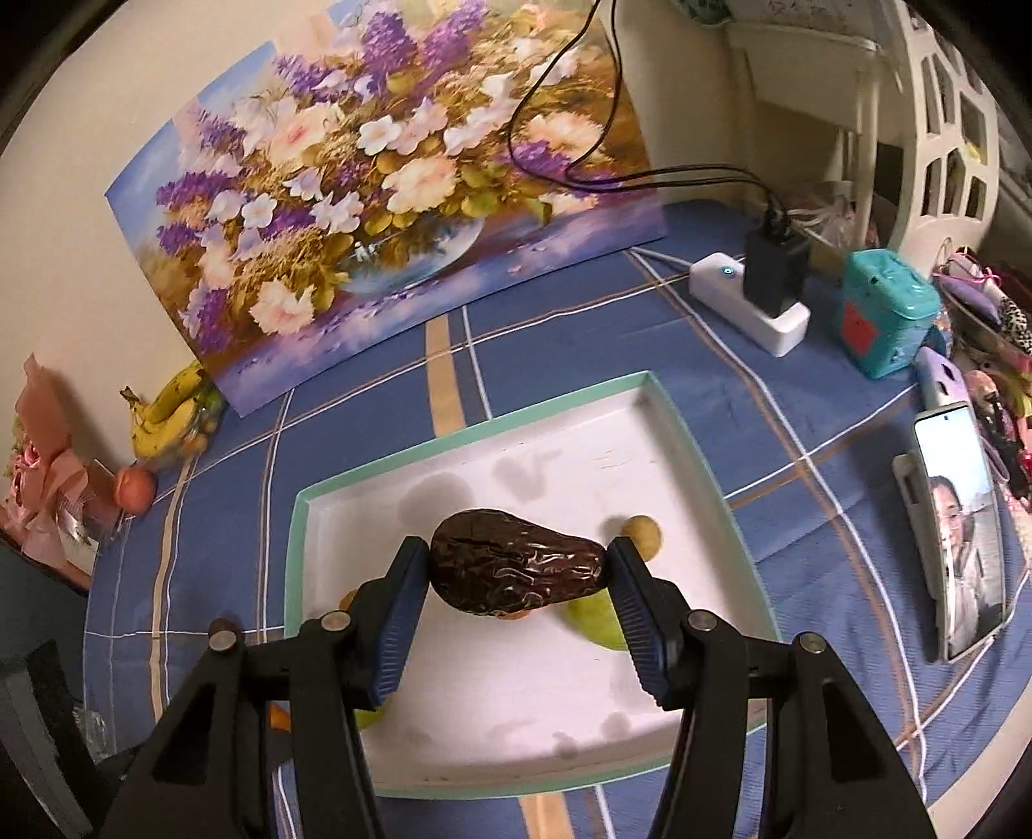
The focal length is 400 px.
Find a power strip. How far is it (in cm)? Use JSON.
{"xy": [714, 281], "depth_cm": 29.5}
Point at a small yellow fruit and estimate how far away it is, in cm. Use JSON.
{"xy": [650, 540], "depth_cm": 20.3}
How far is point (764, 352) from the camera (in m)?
0.27
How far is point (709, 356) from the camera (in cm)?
28.4
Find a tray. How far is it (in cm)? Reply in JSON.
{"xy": [521, 706], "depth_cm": 18.9}
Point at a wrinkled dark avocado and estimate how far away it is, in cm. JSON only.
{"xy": [492, 563], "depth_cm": 10.7}
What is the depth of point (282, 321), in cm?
38.2
